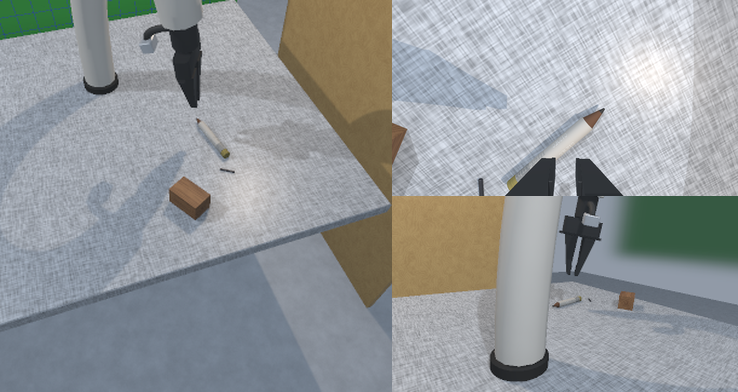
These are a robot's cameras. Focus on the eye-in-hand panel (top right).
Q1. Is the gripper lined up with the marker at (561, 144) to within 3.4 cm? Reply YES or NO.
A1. YES

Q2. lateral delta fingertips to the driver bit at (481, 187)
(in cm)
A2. left by 9.9 cm

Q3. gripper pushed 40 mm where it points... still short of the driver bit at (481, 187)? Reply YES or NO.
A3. YES

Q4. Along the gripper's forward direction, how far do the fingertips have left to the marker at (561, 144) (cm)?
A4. 8.8 cm

